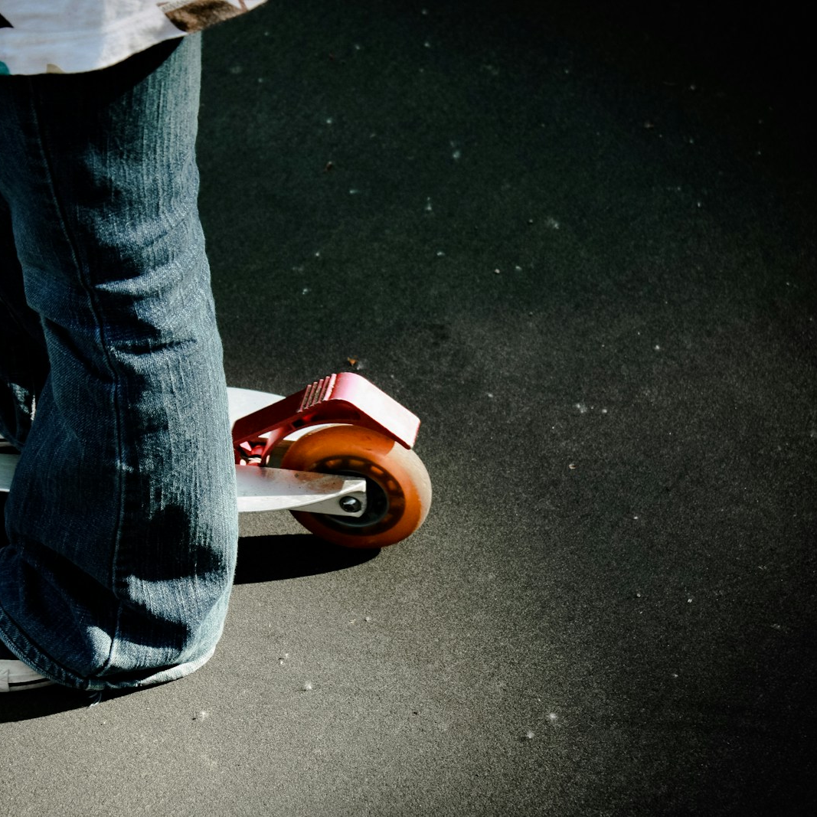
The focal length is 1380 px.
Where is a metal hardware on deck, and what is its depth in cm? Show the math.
Position in the image: (325, 410)
Edge pixels: (231, 430), (403, 406)
Span in pixels = √((403 - 231)² + (430 - 406)²) = 174 px
Physical span ≈ 14.0 cm
Depth = focal length × physical span / span in pixels = 1380 × 14.0 / 174 = 111.0 cm
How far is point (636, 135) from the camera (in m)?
1.540
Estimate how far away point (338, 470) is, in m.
1.125
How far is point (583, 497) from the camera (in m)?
1.212
